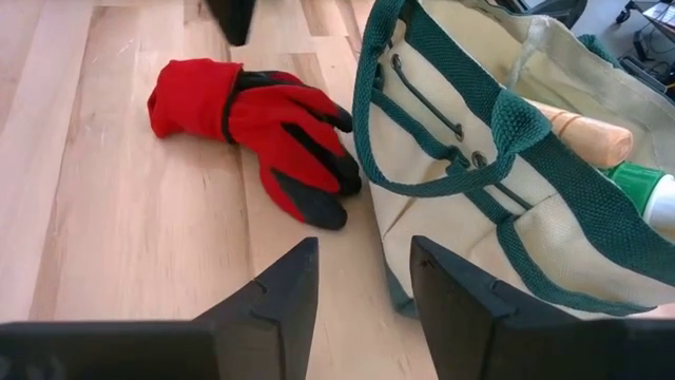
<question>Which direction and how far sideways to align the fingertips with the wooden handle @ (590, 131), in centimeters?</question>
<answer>9.1 centimetres right</answer>
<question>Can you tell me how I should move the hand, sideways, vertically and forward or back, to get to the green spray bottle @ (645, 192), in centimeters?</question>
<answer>12.7 centimetres right, 0.3 centimetres up, 4.4 centimetres forward</answer>
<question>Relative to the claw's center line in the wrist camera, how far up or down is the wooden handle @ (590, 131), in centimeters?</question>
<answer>3.1 centimetres up</answer>
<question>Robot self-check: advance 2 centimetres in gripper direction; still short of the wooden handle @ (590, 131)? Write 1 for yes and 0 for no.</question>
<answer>1</answer>
